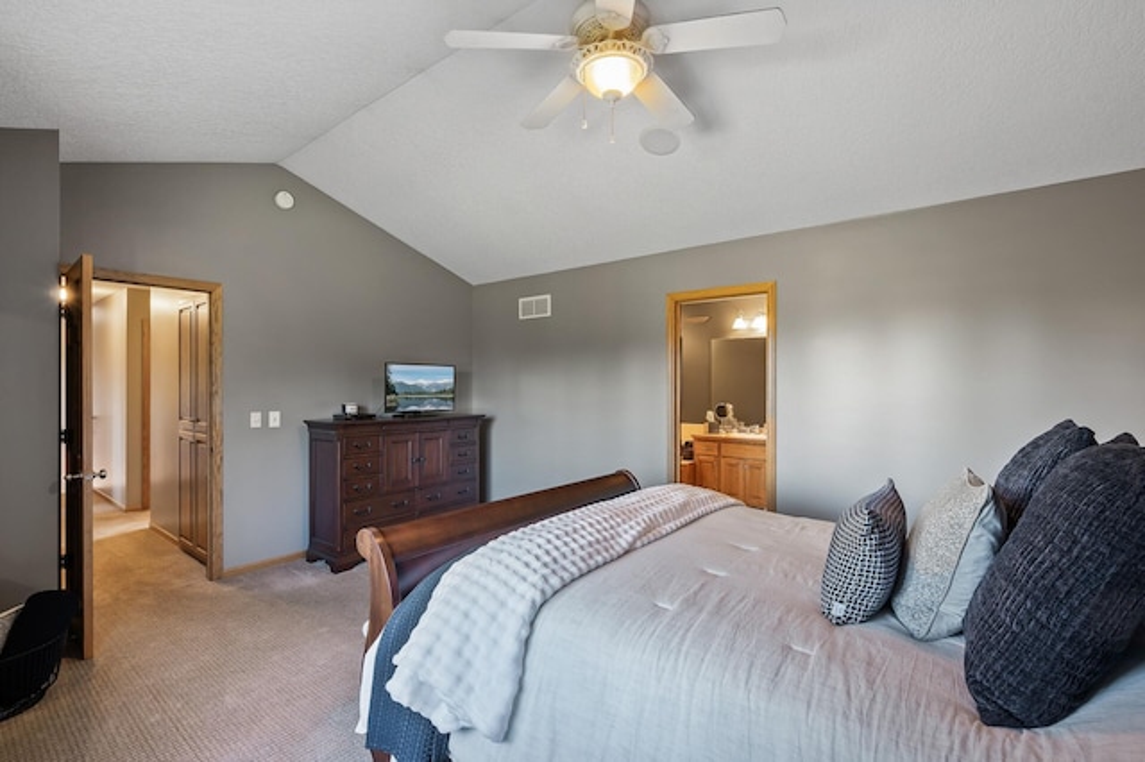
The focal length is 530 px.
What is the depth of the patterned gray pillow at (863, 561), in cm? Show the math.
Opposite edges: (888, 479), (856, 624)
Physical size ≈ 37.8 cm
Size in pixels = √((888 - 856)² + (624 - 479)²) = 148 px
Depth = focal length × physical size / size in pixels = 530 × 37.8 / 148 = 135.4 cm
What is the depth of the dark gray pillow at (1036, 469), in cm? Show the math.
Opposite edges: (1094, 433), (1004, 526)
Physical size ≈ 35.7 cm
Size in pixels = √((1094 - 1004)² + (526 - 433)²) = 129 px
Depth = focal length × physical size / size in pixels = 530 × 35.7 / 129 = 146.7 cm
